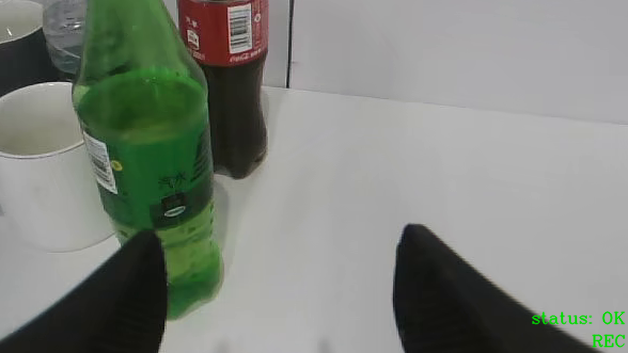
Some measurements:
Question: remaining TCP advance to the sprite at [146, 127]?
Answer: approx. 10.1 cm

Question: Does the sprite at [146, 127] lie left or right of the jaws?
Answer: left

